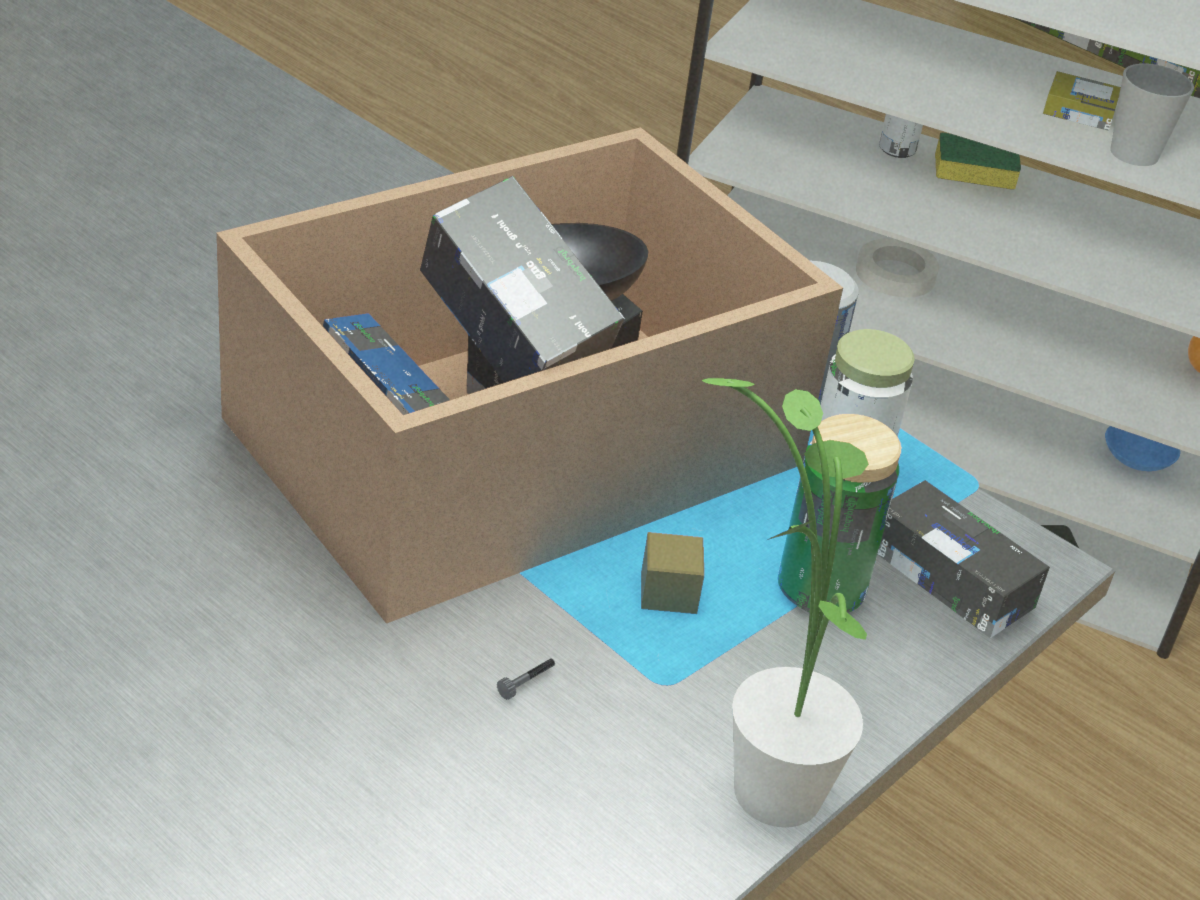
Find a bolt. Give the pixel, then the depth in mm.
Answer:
[511,685], 1229 mm

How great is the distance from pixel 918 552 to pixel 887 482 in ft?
0.379

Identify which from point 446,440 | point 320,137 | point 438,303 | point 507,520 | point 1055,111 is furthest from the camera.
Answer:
point 1055,111

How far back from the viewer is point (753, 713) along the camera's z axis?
3.767 ft

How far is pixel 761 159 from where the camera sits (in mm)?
2513

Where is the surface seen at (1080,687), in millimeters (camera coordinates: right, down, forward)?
(656, 324, 2512)

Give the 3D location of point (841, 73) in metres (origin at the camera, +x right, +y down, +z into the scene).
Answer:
(0.311, -0.485, 2.367)

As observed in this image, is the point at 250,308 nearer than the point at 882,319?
Yes

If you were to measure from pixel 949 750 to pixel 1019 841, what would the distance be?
0.159 m

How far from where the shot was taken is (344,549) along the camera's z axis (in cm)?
130.3

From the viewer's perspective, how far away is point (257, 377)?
1.347 m

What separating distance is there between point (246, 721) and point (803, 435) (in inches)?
19.64

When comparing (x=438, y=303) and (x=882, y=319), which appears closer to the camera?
(x=438, y=303)

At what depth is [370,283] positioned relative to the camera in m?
1.427

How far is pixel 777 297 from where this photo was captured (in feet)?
4.405

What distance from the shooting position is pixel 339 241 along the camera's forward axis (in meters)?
1.384

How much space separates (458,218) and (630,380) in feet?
0.535

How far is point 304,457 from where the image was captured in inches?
51.80

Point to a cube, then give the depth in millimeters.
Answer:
(672, 573), 1294 millimeters
